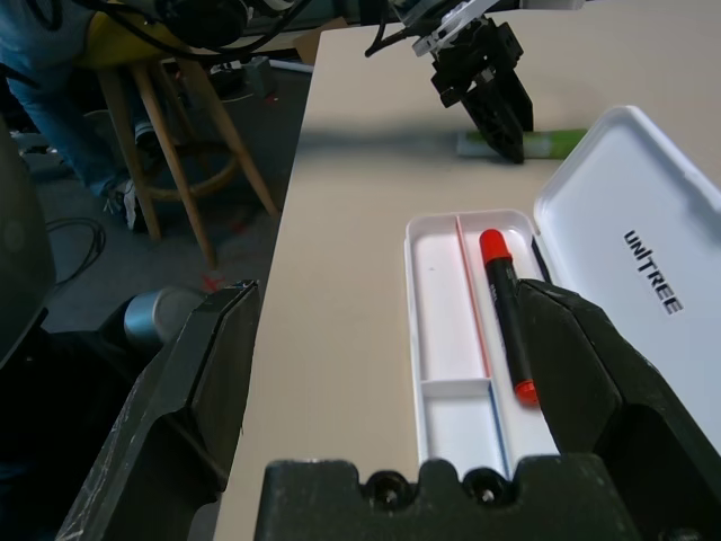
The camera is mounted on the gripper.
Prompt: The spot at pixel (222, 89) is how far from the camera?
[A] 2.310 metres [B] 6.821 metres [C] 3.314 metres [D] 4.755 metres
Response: A

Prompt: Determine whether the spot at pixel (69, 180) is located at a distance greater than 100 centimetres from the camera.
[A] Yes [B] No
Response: A

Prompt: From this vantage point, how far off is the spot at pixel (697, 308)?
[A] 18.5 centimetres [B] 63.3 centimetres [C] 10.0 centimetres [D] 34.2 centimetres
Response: A

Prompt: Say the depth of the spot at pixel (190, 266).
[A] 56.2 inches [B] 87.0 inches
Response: A

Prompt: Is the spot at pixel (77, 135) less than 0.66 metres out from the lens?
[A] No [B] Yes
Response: A

